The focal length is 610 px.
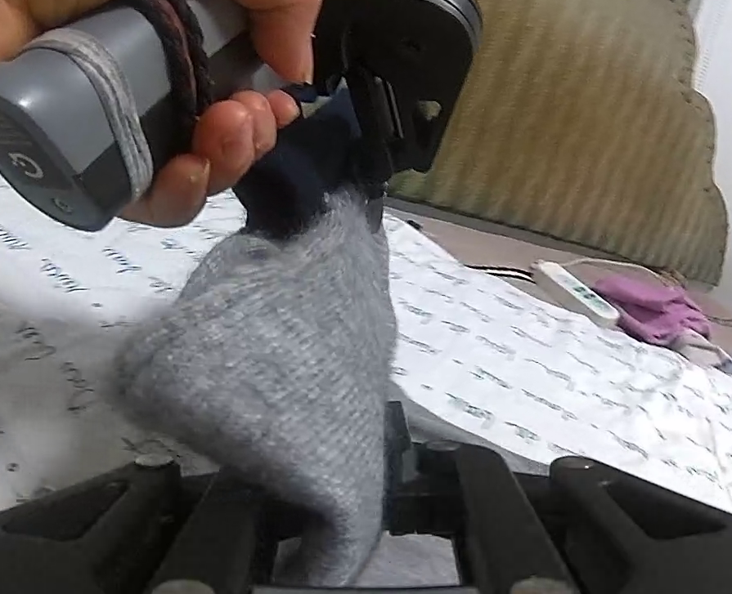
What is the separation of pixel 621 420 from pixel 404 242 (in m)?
0.356

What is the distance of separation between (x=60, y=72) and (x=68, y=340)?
23.2 cm

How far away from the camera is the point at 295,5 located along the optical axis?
14.5cm

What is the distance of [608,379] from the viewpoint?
1.853ft

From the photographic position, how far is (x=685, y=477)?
1.396 feet

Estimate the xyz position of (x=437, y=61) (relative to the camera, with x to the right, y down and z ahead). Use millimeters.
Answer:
(26, -87, 213)

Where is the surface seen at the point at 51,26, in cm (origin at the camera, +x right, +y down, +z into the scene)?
(-7.3, -6.2, 11.8)

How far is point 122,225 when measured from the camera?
1.557 feet

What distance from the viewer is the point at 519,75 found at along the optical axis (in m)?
1.277

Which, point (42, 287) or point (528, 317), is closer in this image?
point (42, 287)

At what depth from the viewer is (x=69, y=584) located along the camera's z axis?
0.055m

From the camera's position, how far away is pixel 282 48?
0.153 m

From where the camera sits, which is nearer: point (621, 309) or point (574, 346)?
point (574, 346)

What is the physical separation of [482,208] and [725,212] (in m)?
1.130

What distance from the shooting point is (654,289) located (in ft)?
3.528

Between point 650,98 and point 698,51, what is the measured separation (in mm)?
301

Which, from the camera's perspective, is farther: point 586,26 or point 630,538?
point 586,26

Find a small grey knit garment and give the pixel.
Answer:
(280,381)
